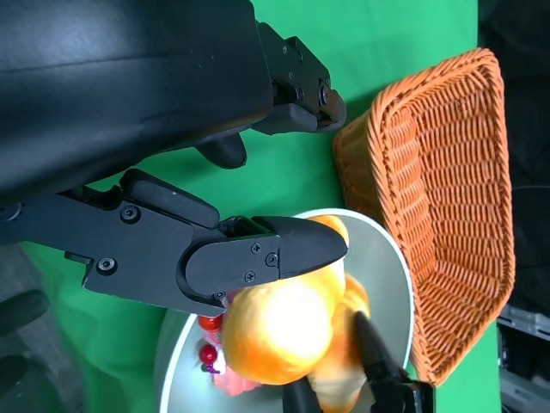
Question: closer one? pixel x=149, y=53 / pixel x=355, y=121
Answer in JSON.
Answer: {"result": "pixel x=149, y=53"}

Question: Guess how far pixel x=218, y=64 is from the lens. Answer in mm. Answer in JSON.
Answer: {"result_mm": 84}

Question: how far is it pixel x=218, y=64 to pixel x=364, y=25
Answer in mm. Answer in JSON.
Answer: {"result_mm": 301}

